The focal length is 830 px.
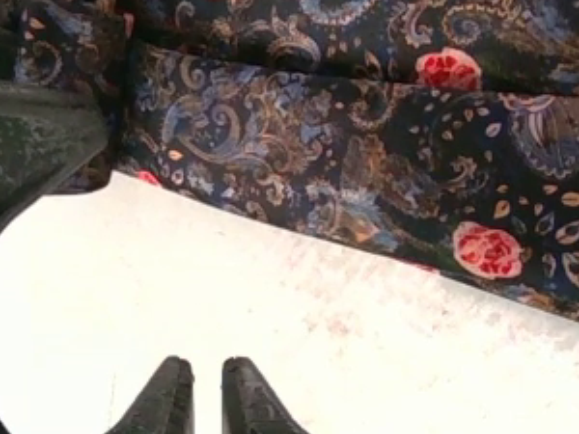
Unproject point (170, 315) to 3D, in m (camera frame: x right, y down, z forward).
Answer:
(-0.032, 0.026, 0.219)

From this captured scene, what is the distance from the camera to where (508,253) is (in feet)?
0.46

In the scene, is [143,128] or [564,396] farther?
[143,128]

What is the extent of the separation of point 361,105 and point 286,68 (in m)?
0.03

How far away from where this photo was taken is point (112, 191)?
21.9 cm

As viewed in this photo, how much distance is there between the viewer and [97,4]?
7.13 inches

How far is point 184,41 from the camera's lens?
0.608ft

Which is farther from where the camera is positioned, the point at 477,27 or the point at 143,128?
the point at 143,128

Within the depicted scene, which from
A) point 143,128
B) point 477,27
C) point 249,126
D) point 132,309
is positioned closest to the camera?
point 477,27

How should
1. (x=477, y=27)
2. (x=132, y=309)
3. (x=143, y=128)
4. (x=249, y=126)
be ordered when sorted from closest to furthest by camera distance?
(x=477, y=27)
(x=249, y=126)
(x=143, y=128)
(x=132, y=309)

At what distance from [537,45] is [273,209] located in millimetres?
60

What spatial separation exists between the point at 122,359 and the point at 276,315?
0.212ft

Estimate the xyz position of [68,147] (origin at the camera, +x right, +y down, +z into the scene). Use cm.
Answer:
(-4.6, -1.4, 17.2)

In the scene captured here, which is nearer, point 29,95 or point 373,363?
point 29,95

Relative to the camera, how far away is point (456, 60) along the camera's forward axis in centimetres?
15.0

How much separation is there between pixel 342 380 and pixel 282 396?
73 mm

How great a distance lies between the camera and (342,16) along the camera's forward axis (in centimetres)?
15.9

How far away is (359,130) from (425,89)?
1.4 cm

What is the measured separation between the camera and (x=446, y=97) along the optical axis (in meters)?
0.14

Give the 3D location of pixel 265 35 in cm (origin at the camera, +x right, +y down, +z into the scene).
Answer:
(-0.5, -3.6, 17.1)

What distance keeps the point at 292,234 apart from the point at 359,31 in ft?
0.16

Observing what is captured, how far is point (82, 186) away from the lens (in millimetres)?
196

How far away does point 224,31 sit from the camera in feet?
0.58
